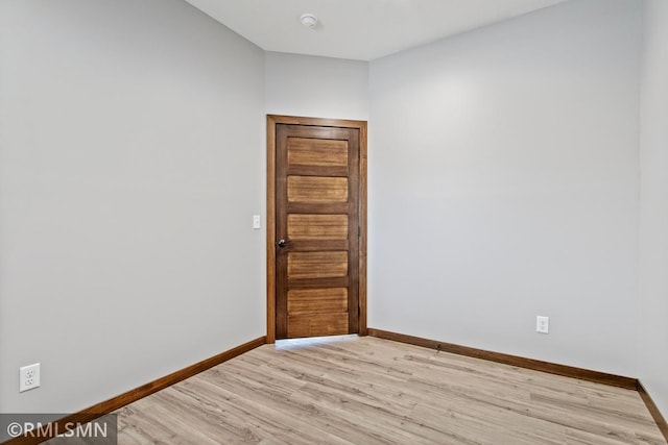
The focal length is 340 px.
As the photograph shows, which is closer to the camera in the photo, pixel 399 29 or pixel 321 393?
pixel 321 393

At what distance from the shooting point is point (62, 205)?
183cm

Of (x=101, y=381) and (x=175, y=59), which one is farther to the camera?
(x=175, y=59)

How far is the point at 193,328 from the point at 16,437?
1064 millimetres

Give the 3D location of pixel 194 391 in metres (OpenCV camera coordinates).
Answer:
(-0.93, 1.13, 2.29)

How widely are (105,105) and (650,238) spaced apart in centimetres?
329

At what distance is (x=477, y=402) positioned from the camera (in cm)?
212

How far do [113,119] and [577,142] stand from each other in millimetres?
3046

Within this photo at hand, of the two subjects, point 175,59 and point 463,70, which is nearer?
point 175,59

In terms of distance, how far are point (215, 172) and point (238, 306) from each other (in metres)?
1.15

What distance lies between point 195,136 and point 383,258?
1.96m

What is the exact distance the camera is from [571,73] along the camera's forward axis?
2430 mm

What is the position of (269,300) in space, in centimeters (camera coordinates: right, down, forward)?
(-59, 72, 319)

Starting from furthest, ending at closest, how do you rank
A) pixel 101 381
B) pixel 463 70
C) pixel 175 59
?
pixel 463 70 → pixel 175 59 → pixel 101 381

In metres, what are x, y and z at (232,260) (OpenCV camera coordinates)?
(-0.85, 0.32, 2.89)

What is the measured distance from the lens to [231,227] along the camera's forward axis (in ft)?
9.42

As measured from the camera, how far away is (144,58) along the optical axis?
2219mm

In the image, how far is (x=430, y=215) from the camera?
306 centimetres

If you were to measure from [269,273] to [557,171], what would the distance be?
2.46 metres

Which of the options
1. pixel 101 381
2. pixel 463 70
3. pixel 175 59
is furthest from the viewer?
pixel 463 70

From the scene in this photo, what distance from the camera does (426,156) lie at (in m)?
3.07

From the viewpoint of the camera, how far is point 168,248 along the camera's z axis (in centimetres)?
239

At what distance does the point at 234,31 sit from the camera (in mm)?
2857
